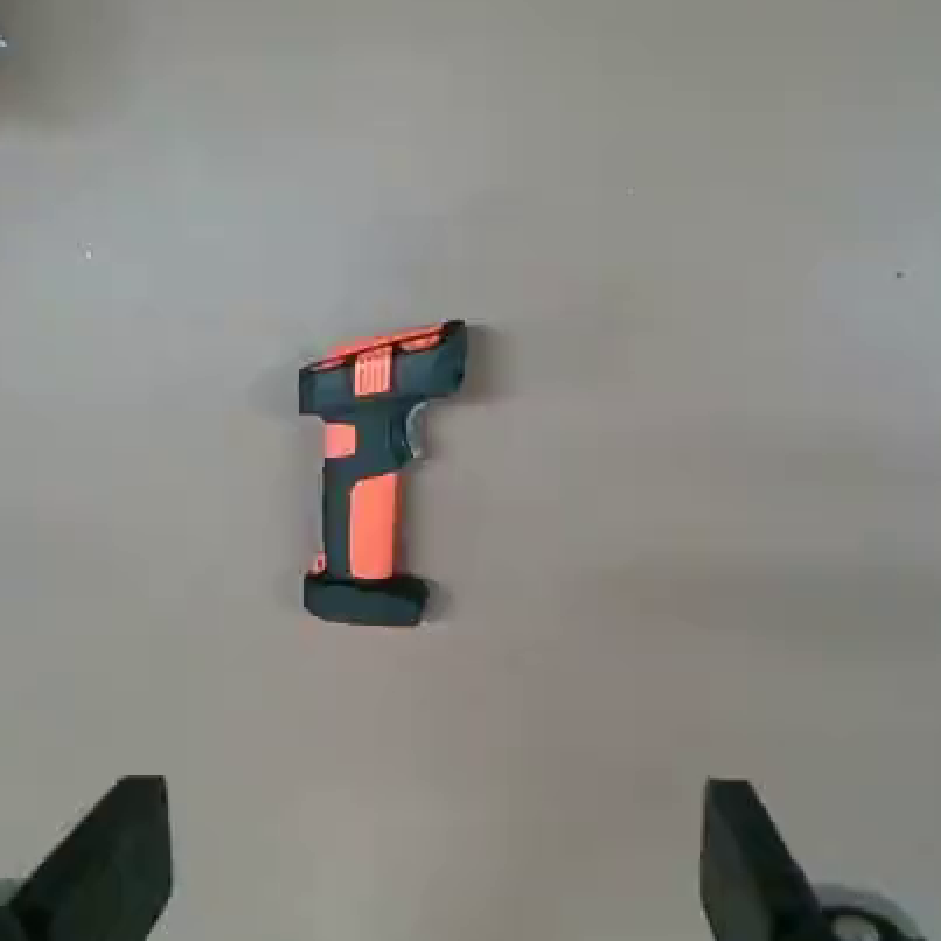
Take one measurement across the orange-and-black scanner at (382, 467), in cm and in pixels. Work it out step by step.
Real size ≈ 17.7 cm
Opposite edges: (382, 337), (382, 624)
Size in pixels = 624 − 337 = 287 px
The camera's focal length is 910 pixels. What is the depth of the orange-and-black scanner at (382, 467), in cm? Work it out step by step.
Depth = focal length × real size ÷ size in pixels = 910 × 17.7 ÷ 287 = 56.1 cm
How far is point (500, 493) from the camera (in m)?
0.583
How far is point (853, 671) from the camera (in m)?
0.590
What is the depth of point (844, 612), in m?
0.584
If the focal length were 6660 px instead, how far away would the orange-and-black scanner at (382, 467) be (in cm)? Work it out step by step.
Depth = focal length × real size ÷ size in pixels = 6660 × 17.7 ÷ 287 = 410.7 cm
